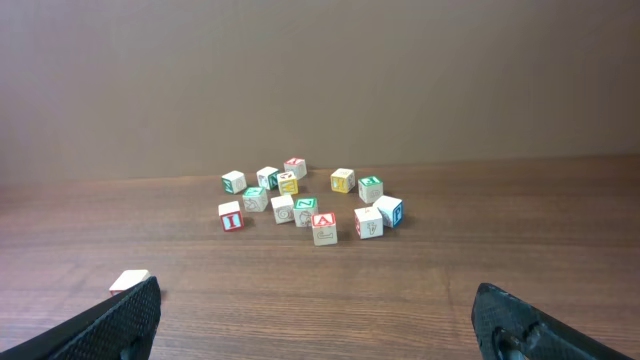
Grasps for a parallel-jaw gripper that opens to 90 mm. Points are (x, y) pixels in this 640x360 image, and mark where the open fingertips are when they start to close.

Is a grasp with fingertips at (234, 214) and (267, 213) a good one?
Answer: No

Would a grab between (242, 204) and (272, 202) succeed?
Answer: Yes

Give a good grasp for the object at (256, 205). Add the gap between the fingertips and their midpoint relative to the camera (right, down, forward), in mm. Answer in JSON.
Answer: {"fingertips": [[241, 204], [272, 203]], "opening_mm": 52, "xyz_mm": [-97, 41, 528]}

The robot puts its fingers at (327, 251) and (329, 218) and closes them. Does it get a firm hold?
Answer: Yes

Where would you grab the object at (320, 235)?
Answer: [[306, 236], [344, 232]]

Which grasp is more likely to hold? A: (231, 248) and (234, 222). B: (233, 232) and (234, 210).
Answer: B

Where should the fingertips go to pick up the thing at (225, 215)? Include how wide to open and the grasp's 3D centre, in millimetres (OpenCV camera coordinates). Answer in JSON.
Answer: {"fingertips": [[216, 225], [249, 217]], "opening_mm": 50, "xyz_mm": [-126, 63, 489]}

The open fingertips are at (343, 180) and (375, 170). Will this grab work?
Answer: No

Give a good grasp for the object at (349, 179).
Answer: [[325, 191], [361, 180]]

